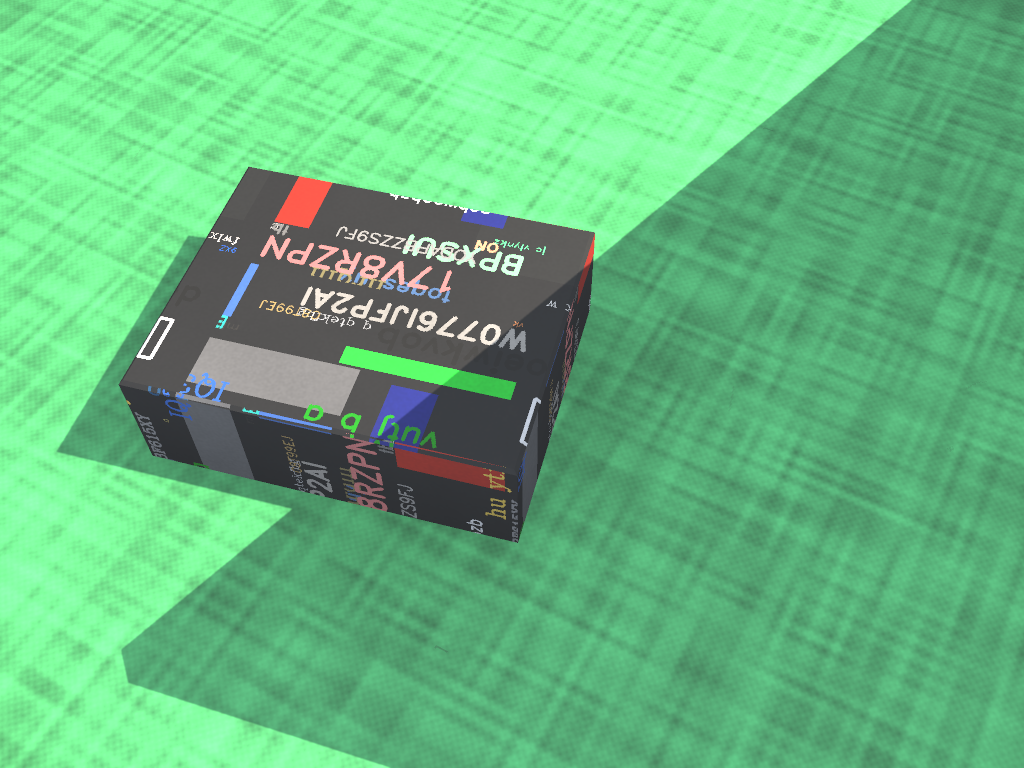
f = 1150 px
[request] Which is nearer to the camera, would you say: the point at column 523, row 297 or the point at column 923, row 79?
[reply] the point at column 523, row 297
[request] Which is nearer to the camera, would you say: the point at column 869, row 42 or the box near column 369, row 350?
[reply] the box near column 369, row 350
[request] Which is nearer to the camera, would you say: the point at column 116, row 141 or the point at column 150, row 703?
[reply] the point at column 150, row 703
